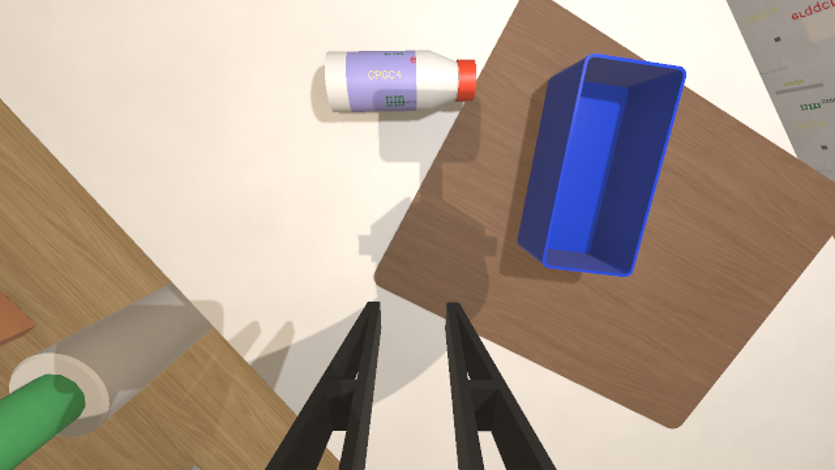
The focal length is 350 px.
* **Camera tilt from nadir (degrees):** 13
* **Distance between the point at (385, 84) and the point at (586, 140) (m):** 0.179
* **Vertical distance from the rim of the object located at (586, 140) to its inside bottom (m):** 0.060
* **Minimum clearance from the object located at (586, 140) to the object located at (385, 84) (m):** 0.064
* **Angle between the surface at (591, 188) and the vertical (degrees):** 90
